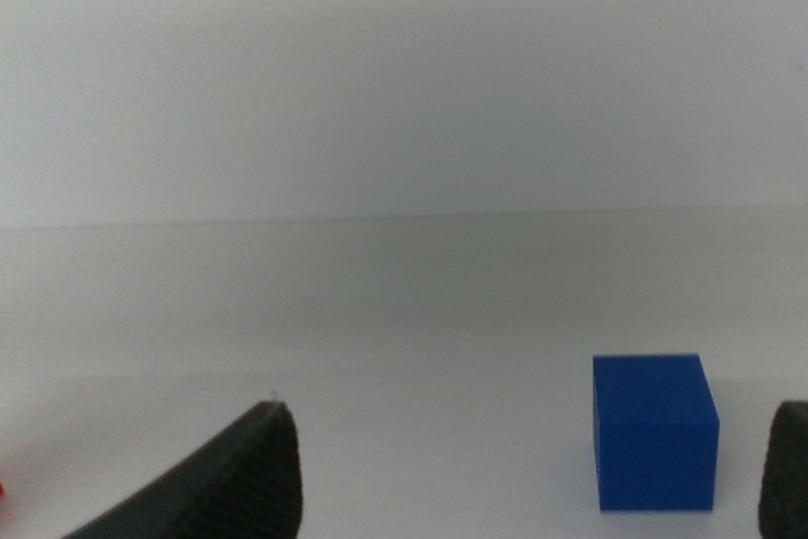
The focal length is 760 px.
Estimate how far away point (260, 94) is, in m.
0.625
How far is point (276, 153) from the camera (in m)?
0.646
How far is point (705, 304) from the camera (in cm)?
51.8
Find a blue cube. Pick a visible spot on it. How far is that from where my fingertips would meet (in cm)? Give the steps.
Where the fingertips would meet: pixel (534, 458), depth ≈ 11.9 cm
Blue cube: pixel (654, 411), depth ≈ 32.7 cm
Forward = object depth − fingertip depth = 32.7 − 11.9 = 20.8 cm
Right of the fingertips ≈ 6.3 cm
Down from the fingertips ≈ 3.5 cm
Total distance = √(forward² + right² + down²) = √(20.8² + 6.3² + 3.5²) = 22.0 cm
